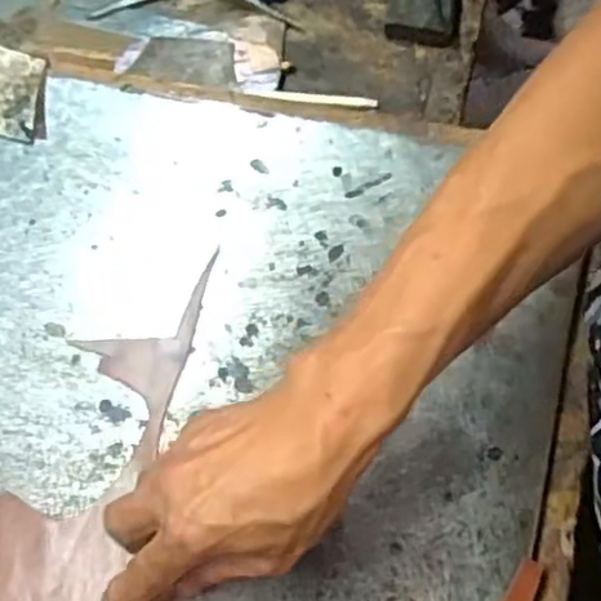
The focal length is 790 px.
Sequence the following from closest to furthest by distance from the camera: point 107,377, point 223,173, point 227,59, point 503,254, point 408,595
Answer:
point 503,254 → point 408,595 → point 107,377 → point 223,173 → point 227,59

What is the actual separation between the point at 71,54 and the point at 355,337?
403 mm

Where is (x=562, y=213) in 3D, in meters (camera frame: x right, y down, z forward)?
(0.113, -0.038, 0.354)

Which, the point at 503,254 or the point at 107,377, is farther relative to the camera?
the point at 107,377

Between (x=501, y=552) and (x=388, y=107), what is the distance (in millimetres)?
333

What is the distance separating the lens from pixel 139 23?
2.116 feet

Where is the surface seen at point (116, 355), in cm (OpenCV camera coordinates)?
(-11.4, 3.4, 48.6)

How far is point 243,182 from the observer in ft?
1.78

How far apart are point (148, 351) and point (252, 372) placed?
66 mm

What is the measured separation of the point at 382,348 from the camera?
0.35 metres

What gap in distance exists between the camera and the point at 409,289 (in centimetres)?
35.7

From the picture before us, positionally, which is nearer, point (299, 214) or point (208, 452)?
point (208, 452)

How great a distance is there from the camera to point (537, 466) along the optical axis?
0.45 metres

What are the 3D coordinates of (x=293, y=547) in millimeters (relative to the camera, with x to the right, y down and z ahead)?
(-3, 112, 359)

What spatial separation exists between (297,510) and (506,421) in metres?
0.17

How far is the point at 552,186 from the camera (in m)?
0.35

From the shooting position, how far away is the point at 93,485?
1.470 feet

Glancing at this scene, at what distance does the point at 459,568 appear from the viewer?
0.42 m

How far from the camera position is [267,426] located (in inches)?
14.10

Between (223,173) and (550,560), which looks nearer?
(550,560)

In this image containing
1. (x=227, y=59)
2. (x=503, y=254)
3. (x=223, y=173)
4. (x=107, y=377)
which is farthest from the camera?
(x=227, y=59)

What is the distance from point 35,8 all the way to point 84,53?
6.9 cm

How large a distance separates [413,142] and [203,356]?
0.678 ft
